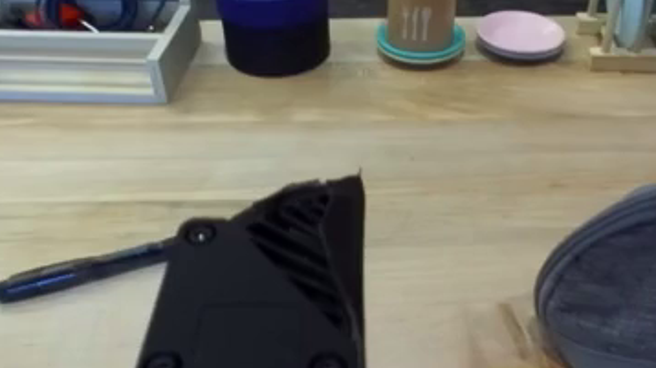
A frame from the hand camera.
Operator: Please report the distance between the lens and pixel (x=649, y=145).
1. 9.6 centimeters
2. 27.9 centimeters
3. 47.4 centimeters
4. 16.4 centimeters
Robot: 3. 47.4 centimeters
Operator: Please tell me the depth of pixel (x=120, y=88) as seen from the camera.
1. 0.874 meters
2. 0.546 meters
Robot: 2. 0.546 meters
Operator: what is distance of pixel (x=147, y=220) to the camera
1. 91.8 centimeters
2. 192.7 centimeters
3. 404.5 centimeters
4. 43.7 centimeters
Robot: 4. 43.7 centimeters
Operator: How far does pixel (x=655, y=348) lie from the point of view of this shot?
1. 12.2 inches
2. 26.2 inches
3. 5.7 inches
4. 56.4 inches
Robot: 1. 12.2 inches
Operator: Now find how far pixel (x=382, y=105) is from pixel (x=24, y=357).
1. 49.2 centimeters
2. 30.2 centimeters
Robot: 2. 30.2 centimeters
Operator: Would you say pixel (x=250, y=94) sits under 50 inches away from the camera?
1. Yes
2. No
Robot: 1. Yes
